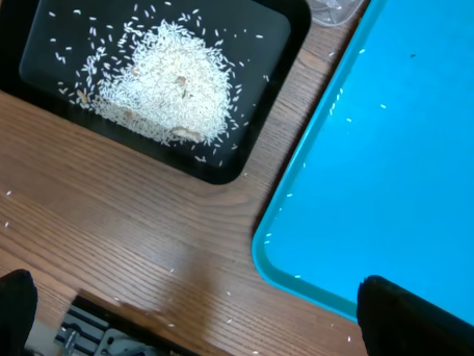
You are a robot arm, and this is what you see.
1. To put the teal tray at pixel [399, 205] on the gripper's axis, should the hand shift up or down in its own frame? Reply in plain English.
Shift down.
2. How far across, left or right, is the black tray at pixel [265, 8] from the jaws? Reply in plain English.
2.5 inches right, more or less.
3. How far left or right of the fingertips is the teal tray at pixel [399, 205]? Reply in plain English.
8.3 inches right, roughly.
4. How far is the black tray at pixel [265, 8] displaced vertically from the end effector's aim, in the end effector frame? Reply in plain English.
Shift 2.7 inches up to line up.
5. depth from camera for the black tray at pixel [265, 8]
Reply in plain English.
It's 12.8 inches away.
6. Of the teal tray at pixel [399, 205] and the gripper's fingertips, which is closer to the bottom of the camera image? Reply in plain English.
The gripper's fingertips are closer to the bottom edge than the teal tray at pixel [399, 205].
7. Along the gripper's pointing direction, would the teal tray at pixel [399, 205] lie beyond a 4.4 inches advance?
Yes
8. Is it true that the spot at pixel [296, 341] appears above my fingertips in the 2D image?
No.
